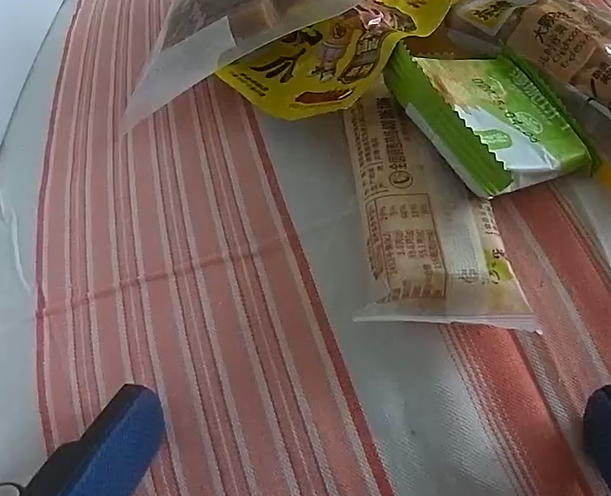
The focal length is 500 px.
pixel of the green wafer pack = (491,121)
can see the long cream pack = Yes
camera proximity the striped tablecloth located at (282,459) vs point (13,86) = striped tablecloth located at (282,459)
